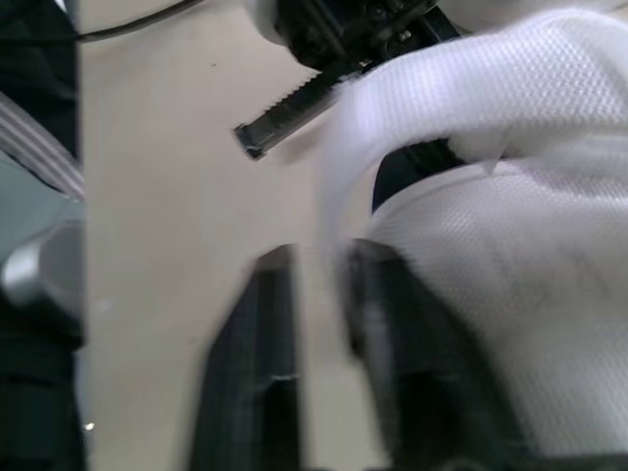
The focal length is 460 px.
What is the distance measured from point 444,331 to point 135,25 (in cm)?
26.8

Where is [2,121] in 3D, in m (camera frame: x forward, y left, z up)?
(0.707, 0.500, 0.183)

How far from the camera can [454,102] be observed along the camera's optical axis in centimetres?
7.5

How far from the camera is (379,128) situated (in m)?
0.080

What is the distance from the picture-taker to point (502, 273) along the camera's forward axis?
101mm

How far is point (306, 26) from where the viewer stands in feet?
0.426

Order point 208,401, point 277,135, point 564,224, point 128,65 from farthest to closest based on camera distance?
point 128,65, point 277,135, point 564,224, point 208,401

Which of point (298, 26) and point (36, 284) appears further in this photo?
point (36, 284)

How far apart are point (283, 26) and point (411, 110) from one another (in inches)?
3.13

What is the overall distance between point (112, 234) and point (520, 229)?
17.2cm

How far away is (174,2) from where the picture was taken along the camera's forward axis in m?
0.266

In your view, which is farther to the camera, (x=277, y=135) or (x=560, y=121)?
(x=277, y=135)

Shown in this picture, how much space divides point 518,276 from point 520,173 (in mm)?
26

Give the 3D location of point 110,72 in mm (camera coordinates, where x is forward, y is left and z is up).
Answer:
(254, 116, 93)

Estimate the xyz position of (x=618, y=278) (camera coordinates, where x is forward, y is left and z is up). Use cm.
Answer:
(9.3, -6.0, -0.9)

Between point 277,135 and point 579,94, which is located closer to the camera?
point 579,94

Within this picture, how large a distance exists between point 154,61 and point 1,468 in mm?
243

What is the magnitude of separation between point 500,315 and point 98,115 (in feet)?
0.748

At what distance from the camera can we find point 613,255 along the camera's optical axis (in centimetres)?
9.6

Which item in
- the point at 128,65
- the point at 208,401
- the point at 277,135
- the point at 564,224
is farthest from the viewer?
the point at 128,65

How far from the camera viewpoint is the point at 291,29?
138 mm

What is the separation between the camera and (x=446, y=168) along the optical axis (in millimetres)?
119

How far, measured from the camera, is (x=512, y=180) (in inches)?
4.31
